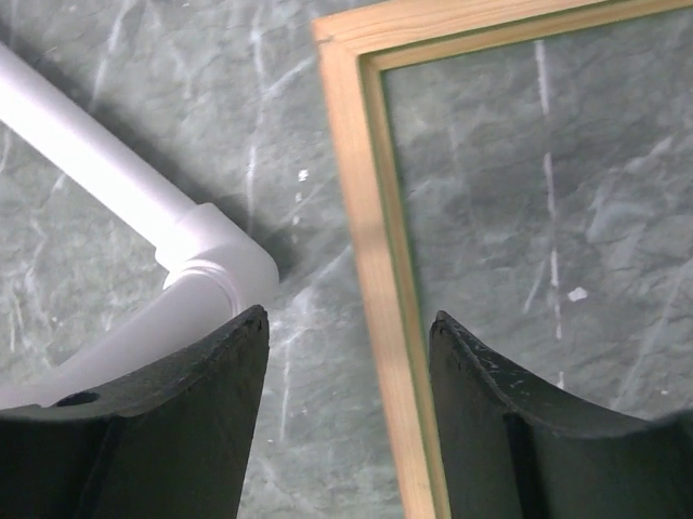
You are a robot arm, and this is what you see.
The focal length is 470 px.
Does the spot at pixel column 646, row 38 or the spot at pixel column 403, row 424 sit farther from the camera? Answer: spot at pixel column 403, row 424
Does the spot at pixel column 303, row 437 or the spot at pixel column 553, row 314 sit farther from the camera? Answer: spot at pixel column 303, row 437
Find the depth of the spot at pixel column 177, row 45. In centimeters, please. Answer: 19.9
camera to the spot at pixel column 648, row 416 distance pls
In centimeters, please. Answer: 20.2
